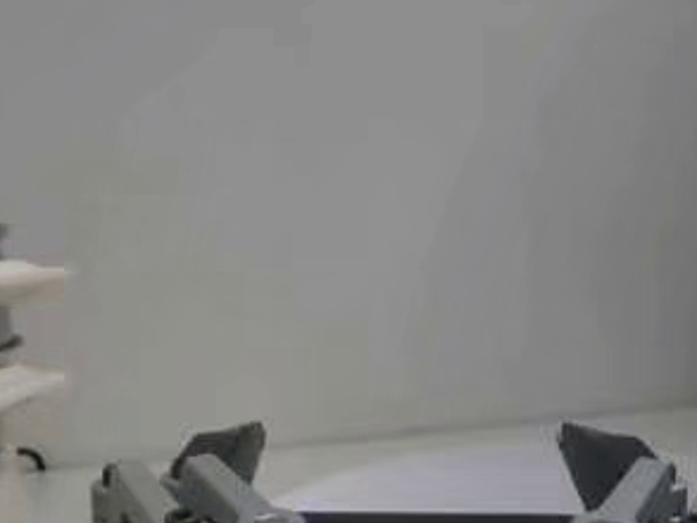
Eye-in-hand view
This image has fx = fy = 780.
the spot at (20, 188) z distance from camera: 746 mm
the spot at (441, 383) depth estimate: 742 mm
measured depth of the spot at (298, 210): 737 mm
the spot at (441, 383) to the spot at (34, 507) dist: 368 mm
